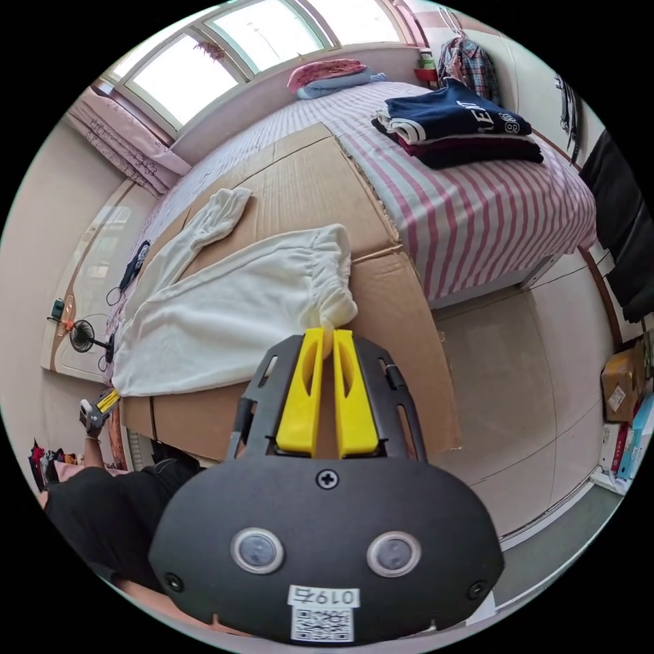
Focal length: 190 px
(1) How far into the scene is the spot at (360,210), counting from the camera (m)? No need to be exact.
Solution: Roughly 0.28 m.
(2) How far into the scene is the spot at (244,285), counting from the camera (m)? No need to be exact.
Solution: Roughly 0.32 m.
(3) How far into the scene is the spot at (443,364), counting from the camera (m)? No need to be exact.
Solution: Roughly 0.19 m.
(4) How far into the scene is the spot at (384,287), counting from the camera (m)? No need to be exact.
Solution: Roughly 0.24 m.
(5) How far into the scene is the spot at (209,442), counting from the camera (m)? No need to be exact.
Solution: Roughly 0.28 m.
